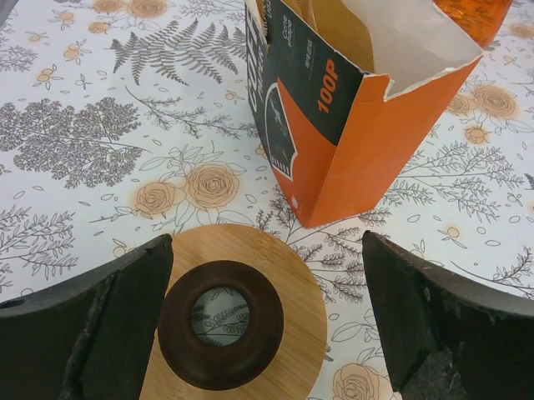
Input: Is the orange box at (342, 125) less than 41 mm away from the gripper tips or not? True or false?
Output: False
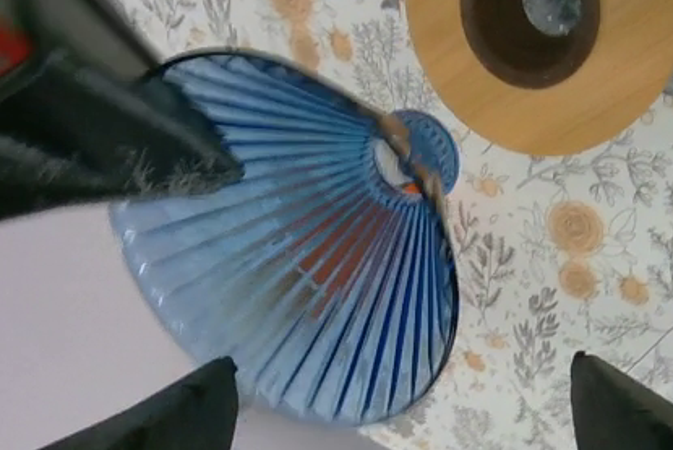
Input: Is the filter at (310, 272) less than 20 mm away from the gripper tips or not? True or false?
Output: False
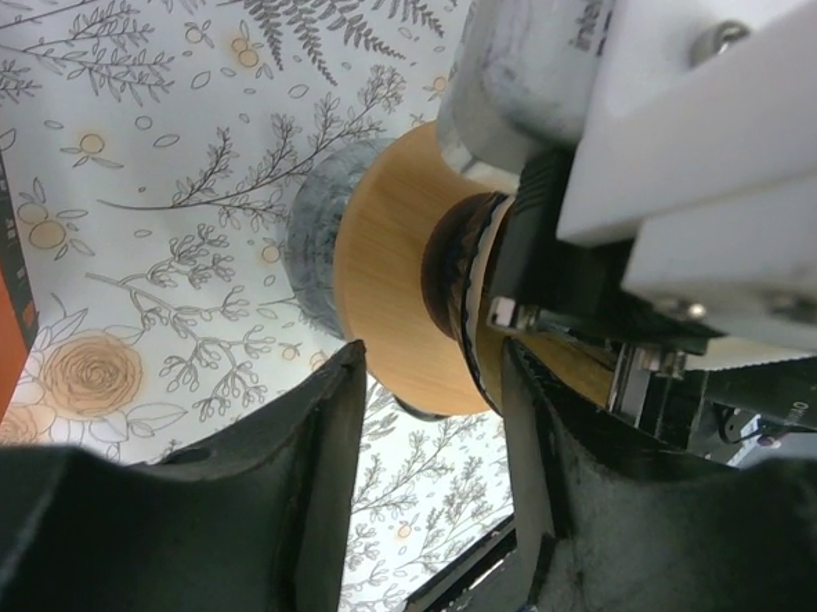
Input: Is the orange box at (10, 299) less than 100 mm away from the gripper tips or not? True or false?
Output: False
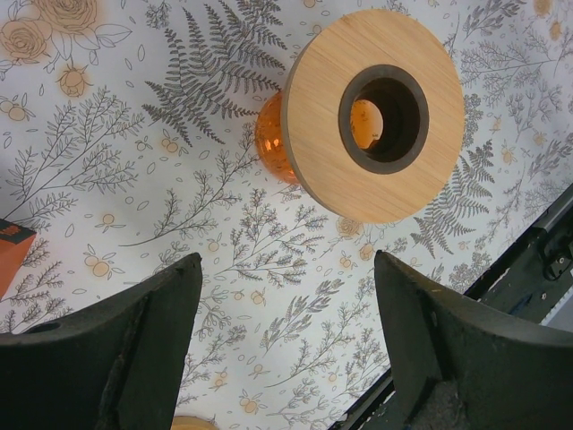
Input: Is the orange box at (16, 237) less than 400 mm away from the gripper tips or not? True or false?
Output: True
